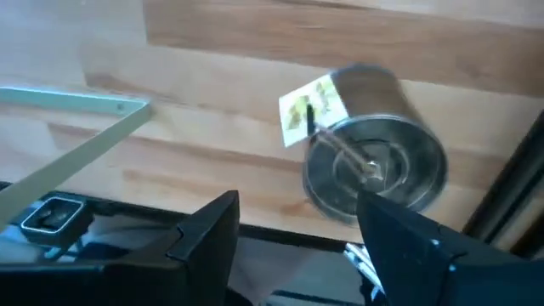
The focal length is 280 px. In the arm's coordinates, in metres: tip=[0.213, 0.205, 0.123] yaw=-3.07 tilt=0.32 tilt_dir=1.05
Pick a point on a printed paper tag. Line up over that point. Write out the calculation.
Printed paper tag: at (318, 93)
Going straight down, the gripper lands at: (313, 134)
Gap right in the image ≈ 0.000 m
Gap up in the image ≈ 0.009 m
Image right, in the arm's axes = (cos(yaw), sin(yaw)) = (cos(-3.07), sin(-3.07)) = (-0.997, -0.072)
Image up, in the arm's axes = (-sin(yaw), cos(yaw)) = (0.072, -0.997)
Move = gap right · image right + gap up · image up = 0.000 · (-0.997, -0.072) + 0.009 · (0.072, -0.997) = (0.001, -0.009) m
Goal = tip + move = (0.213, 0.205) + (0.001, -0.009) = (0.214, 0.196) m
Distance to move = √(0.001² + (-0.009)²) = 0.009 m
Lined up already (within 0.02 m)? 0.009 < 0.02, so yes
